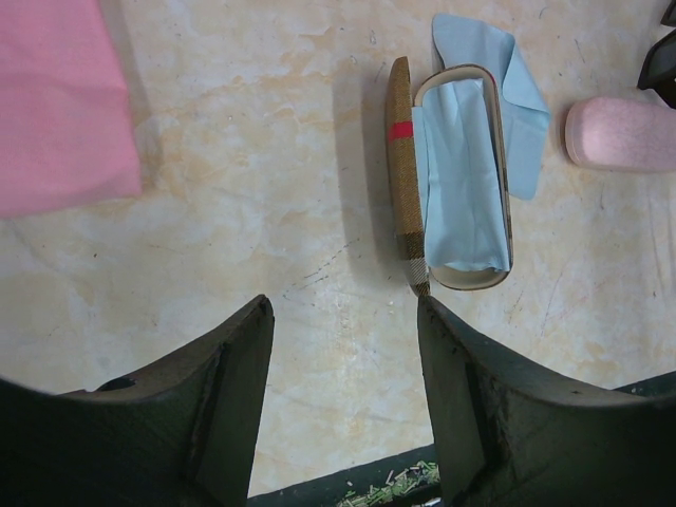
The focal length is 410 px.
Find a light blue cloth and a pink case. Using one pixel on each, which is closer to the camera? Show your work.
Light blue cloth: at (458, 185), depth: about 29.7 cm
Pink case: at (614, 134), depth: about 35.6 cm
Depths: 29.7 < 35.6
Answer: light blue cloth
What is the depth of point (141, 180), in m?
0.222
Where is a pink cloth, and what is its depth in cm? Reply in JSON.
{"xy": [67, 137], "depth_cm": 20.5}
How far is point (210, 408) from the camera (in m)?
0.083
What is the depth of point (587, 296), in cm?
39.0
